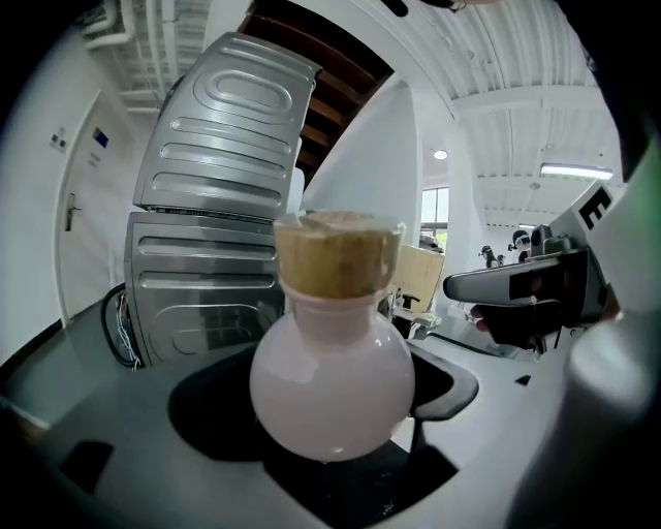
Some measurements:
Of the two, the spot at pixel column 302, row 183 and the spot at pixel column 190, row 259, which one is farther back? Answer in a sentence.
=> I'd go with the spot at pixel column 302, row 183.
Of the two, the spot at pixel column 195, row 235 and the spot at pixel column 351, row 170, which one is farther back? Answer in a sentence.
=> I'd go with the spot at pixel column 351, row 170.
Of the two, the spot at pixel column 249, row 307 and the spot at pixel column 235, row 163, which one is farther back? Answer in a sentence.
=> I'd go with the spot at pixel column 249, row 307.
